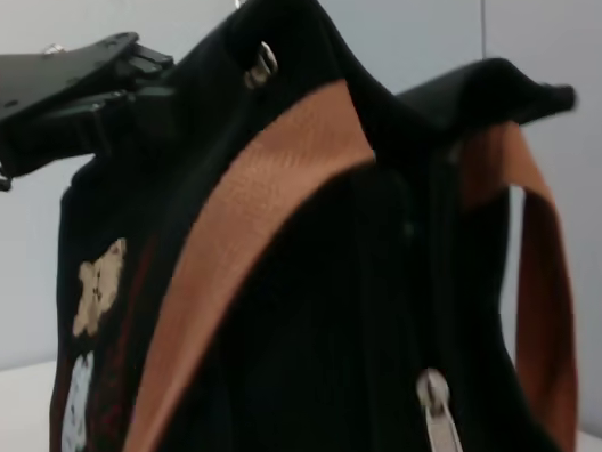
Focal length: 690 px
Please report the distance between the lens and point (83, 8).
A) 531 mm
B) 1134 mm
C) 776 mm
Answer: C)
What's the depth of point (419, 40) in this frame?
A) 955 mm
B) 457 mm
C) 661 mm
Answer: C)
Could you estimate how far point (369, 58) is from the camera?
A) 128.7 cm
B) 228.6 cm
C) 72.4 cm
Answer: C)
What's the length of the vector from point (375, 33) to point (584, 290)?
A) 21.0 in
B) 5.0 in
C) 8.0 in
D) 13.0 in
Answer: D)
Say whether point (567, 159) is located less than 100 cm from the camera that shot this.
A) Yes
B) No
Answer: A)
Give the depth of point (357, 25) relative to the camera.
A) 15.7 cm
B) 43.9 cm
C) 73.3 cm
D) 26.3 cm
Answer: C)
